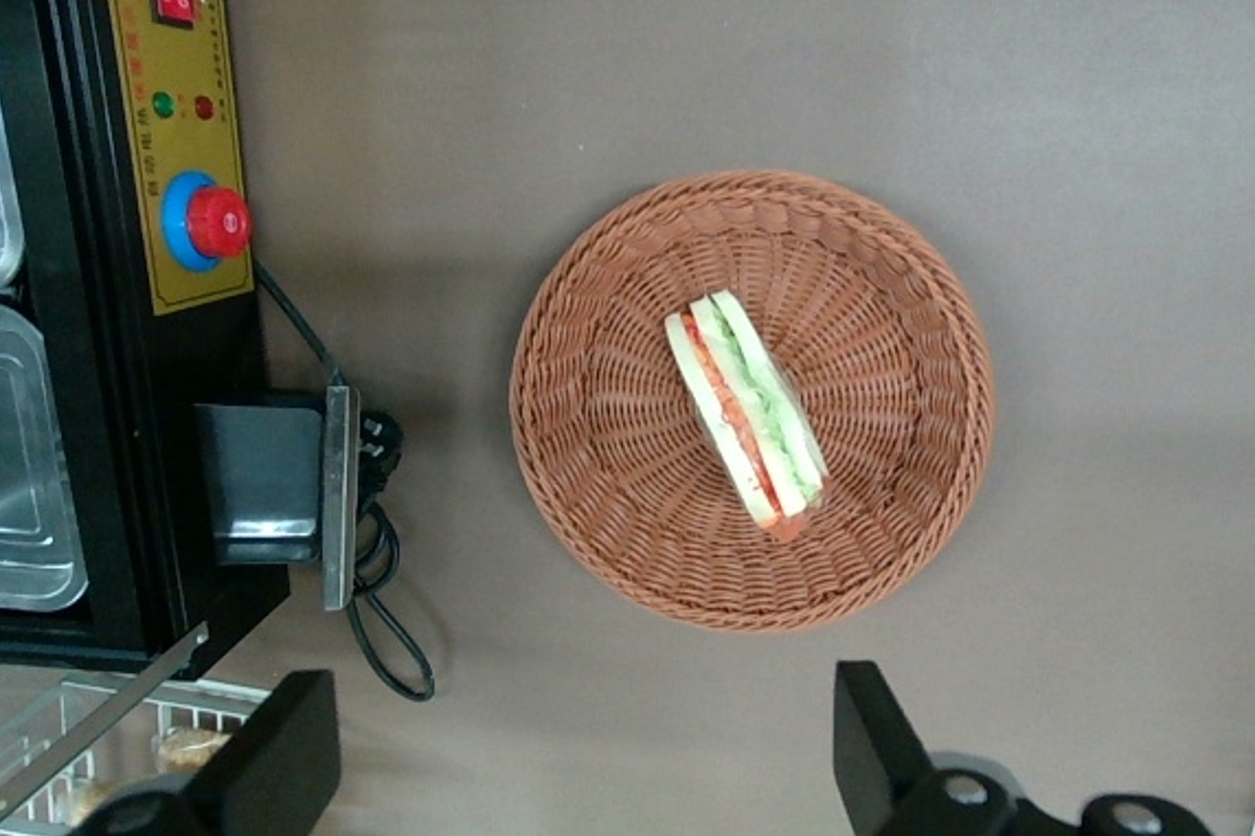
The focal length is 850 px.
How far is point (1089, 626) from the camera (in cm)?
59.6
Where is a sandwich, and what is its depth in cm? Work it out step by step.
Pixel: (749, 407)
Edge pixels: (695, 303), (804, 521)
Apparent span = √((804 - 695)² + (521 - 303)²) = 244 px
True span ≈ 14.8 cm
Distance = focal length · true span / apparent span = 850 · 14.8 / 244 = 51.6 cm
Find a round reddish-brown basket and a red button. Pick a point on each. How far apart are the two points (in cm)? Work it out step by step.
Round reddish-brown basket: at (861, 312), depth ≈ 53.5 cm
Red button: at (218, 213), depth ≈ 49.3 cm
Gap in the image plane ≈ 38.6 cm
Depth gap = 53.5 - 49.3 = 4.2 cm
Distance = √(gap in the image plane² + depth gap²) = √(38.6² + 4.2²) = 38.8 cm
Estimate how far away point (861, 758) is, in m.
0.127
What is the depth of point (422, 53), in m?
0.530
